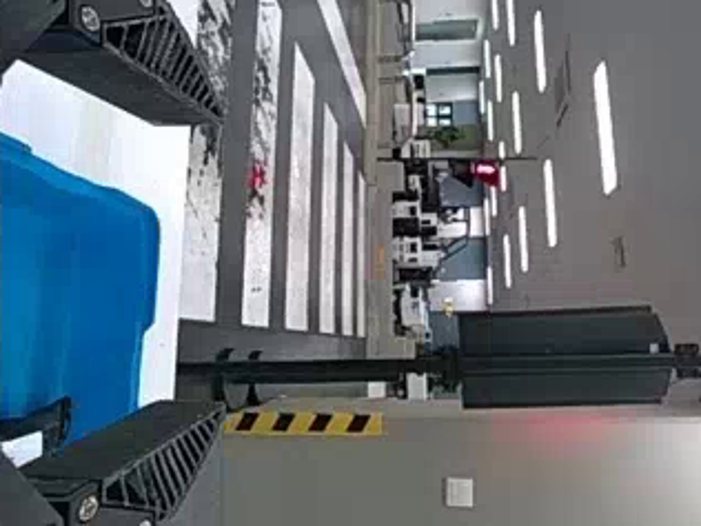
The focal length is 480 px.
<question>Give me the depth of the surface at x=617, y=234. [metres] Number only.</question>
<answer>4.14</answer>
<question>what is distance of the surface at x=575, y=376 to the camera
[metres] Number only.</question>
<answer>1.59</answer>
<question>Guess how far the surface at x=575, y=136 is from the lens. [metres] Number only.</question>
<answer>5.35</answer>
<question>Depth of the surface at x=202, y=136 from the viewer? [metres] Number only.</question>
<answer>2.37</answer>
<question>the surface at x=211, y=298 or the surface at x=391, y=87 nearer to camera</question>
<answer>surface at x=211, y=298</answer>
